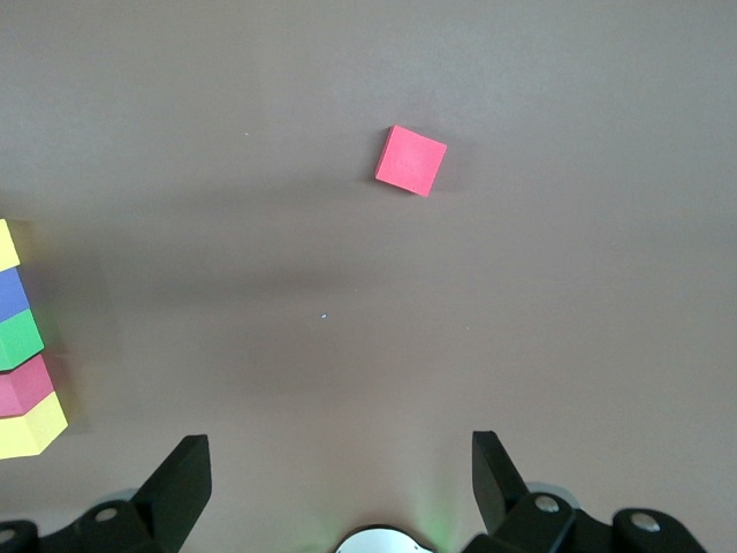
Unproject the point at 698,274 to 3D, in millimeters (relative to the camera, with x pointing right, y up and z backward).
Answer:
(435, 5, -586)

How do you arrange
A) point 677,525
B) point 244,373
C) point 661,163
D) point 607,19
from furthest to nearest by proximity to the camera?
point 244,373, point 661,163, point 607,19, point 677,525

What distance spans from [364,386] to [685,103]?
21.08 inches

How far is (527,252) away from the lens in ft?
1.884

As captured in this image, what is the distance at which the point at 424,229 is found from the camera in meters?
0.563

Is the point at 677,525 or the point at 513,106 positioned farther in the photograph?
the point at 513,106

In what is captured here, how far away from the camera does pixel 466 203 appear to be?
554 millimetres

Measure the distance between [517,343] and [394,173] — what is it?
29.9cm

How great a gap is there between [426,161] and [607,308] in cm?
32.9

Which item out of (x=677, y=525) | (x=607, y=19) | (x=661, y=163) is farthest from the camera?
(x=661, y=163)

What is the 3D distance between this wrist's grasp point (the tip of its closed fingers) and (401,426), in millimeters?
520

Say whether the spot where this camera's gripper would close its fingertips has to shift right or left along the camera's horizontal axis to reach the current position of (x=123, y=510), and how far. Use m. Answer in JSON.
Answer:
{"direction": "left", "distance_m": 0.048}

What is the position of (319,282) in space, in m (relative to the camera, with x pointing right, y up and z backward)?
(-0.068, -0.006, -0.584)

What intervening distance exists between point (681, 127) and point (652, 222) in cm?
11.6

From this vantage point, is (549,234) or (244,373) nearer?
(549,234)

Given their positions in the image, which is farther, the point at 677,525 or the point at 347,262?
the point at 347,262

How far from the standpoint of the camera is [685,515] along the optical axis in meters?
0.715

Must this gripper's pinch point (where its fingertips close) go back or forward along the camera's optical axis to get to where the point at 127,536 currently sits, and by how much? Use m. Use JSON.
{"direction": "back", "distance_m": 0.068}

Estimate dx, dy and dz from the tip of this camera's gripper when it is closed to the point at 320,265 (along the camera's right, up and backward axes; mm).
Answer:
(-54, 76, -413)

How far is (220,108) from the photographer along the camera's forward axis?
0.516 m

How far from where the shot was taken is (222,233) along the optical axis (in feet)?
1.843

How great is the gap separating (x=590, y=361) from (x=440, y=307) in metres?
0.232

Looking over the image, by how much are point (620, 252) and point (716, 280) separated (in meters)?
0.143

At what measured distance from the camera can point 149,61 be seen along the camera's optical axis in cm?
49.9

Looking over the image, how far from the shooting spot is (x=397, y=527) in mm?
717

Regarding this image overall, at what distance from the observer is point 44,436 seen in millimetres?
604

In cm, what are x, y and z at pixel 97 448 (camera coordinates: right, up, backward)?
(-41.2, -25.6, -66.3)
